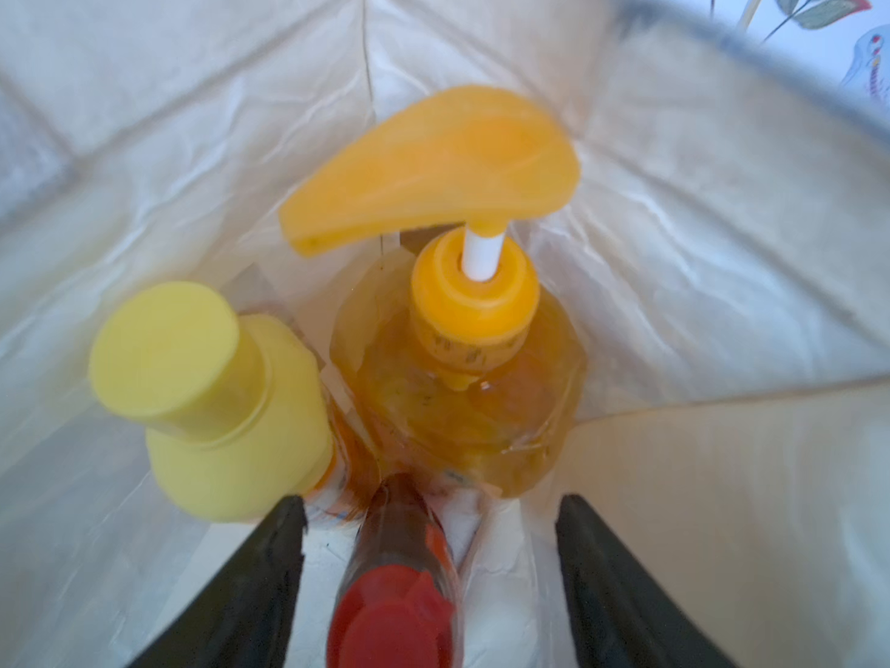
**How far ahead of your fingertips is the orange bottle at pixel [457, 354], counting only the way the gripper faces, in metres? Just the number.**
0.027

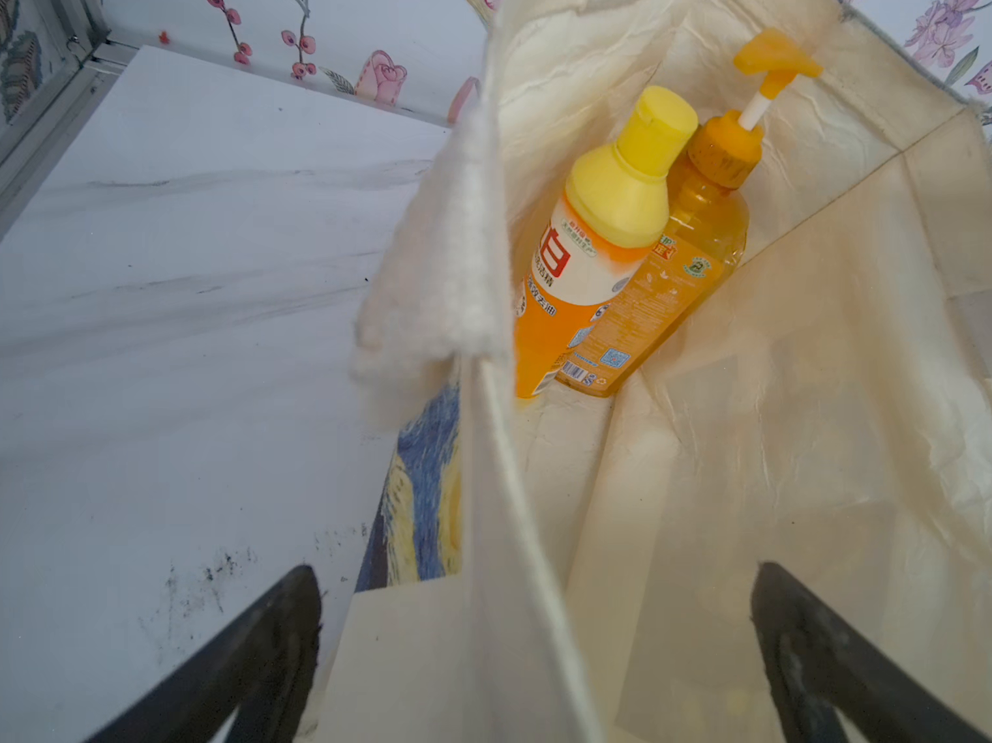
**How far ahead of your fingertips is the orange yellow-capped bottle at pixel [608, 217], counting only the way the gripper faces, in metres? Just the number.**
0.140

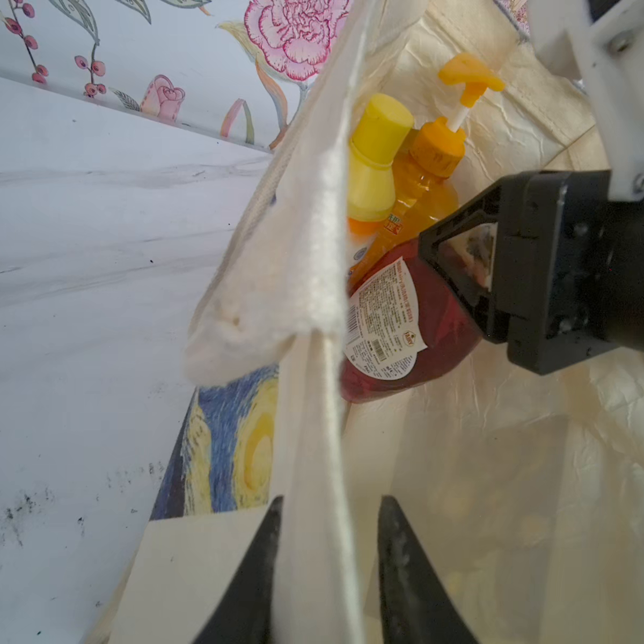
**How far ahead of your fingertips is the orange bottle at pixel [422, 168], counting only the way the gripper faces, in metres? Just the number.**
0.197

